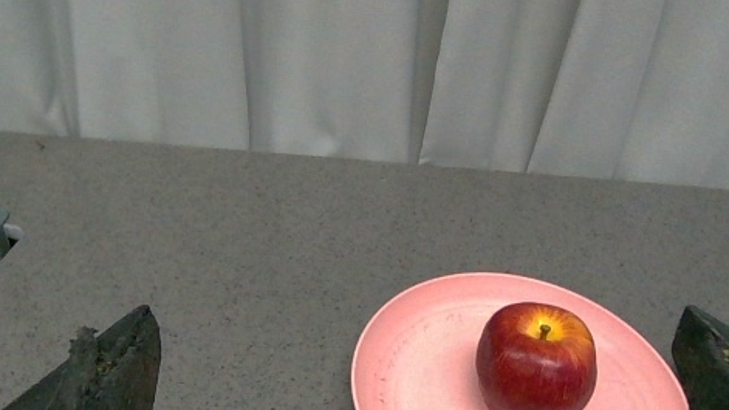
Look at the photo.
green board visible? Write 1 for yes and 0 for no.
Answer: 0
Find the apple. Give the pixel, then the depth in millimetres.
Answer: [536, 367], 378 millimeters
